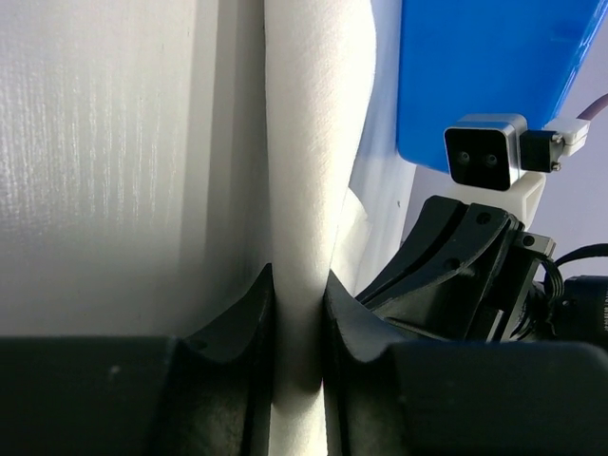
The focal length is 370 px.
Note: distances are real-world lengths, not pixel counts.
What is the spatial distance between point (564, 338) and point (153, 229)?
0.253 meters

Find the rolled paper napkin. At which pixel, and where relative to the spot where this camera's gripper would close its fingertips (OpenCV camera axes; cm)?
(313,142), offset (0.6, -4.2, -4.8)

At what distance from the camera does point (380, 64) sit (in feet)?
0.858

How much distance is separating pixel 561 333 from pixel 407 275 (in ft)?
0.381

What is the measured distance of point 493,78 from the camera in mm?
283

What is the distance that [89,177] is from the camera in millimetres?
72

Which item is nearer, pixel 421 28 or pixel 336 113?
pixel 336 113

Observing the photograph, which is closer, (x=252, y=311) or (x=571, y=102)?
(x=252, y=311)

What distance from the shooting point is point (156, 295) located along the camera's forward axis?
99mm

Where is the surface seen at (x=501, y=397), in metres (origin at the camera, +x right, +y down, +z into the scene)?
(0.019, 0.016, 0.035)

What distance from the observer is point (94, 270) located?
0.078 metres

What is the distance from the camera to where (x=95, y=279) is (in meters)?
0.079

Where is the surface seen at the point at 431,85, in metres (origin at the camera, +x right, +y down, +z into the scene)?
(0.110, -0.125, 0.320)

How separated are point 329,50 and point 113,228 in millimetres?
69

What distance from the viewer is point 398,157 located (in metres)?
0.443

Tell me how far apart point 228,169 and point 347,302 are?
0.179 feet

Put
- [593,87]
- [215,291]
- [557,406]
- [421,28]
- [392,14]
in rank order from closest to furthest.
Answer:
[557,406]
[215,291]
[392,14]
[421,28]
[593,87]

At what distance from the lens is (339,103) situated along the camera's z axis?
0.335 feet
